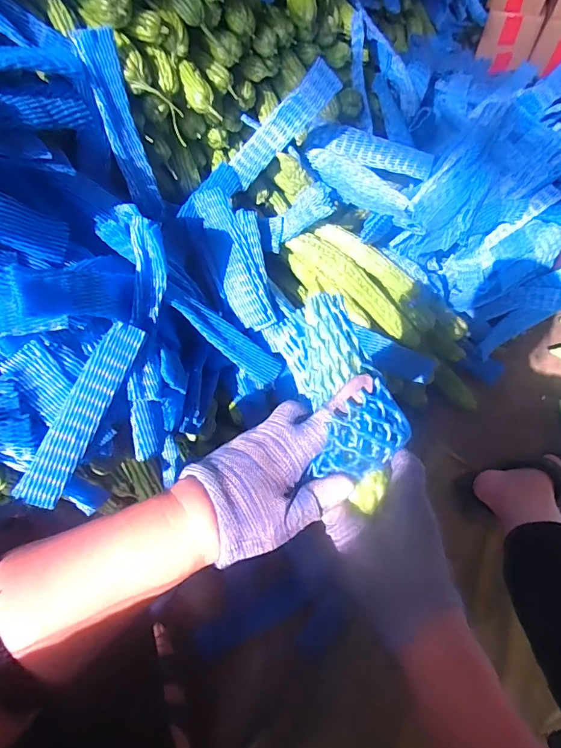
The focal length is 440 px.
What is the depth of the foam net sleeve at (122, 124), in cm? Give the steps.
Edges: (88, 29), (160, 221)
Real size ~ 31.3 cm
Size in the image = sqrt((160 - 88)**2 + (221 - 29)**2) = 205 px
Depth = focal length * real size / size in the image = 440 * 31.3 / 205 = 67.2 cm
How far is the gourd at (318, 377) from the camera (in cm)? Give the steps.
Edges: (308, 297), (376, 509)
Real size ~ 17.7 cm
Size in the image = sqrt((376 - 308)**2 + (509 - 297)**2) = 223 px
Depth = focal length * real size / size in the image = 440 * 17.7 / 223 = 34.9 cm
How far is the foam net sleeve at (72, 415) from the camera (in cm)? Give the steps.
Edges: (132, 326), (30, 505)
Real size ~ 25.8 cm
Size in the image = sqrt((132 - 30)**2 + (505 - 326)**2) = 206 px
Depth = focal length * real size / size in the image = 440 * 25.8 / 206 = 55.1 cm
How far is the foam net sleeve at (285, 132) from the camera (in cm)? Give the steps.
Edges: (333, 71), (238, 179)
Real size ~ 25.2 cm
Size in the image = sqrt((333 - 238)**2 + (179 - 71)**2) = 144 px
Depth = focal length * real size / size in the image = 440 * 25.2 / 144 = 77.0 cm
